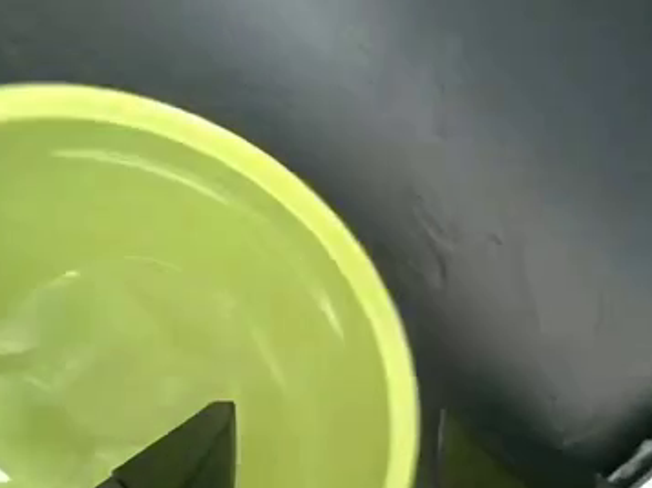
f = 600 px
**In the photo, does the bright green bowl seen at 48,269 appear to the left of the hand?**
Yes.

**In gripper-forward terms, how far away is the bright green bowl from the tips, in centimeters? A rough figure will do. Tell me briefly.**
12 cm forward.

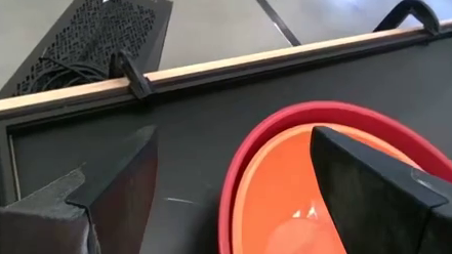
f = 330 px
**In the photo, does the orange bowl seen at 286,236 appear to the left of the hand?**
No.

**In gripper-forward terms, how far away is the orange bowl seen at 286,236 from the tips, in centimeters? A rough figure will do. Tell me briefly.**
15 cm forward.

